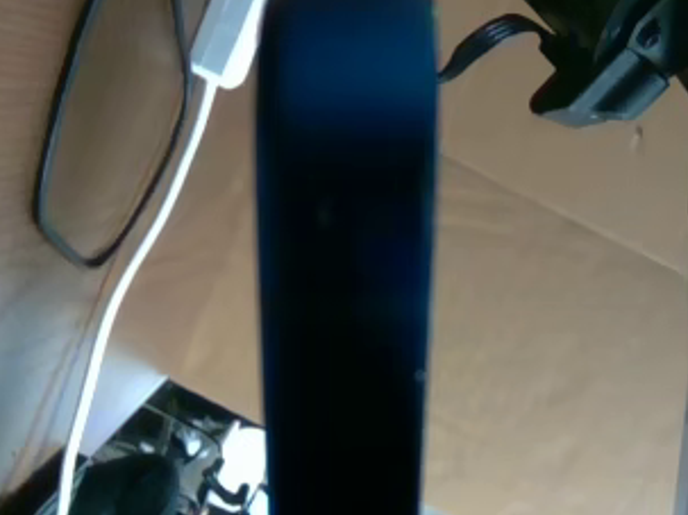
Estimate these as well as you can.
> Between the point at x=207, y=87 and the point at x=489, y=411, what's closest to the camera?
the point at x=207, y=87
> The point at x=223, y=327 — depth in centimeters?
roughly 94.1 cm
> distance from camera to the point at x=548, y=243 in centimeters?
roughly 85.9 cm
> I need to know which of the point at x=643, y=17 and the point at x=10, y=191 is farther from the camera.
the point at x=10, y=191
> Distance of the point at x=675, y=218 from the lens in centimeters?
roughly 83.2 cm
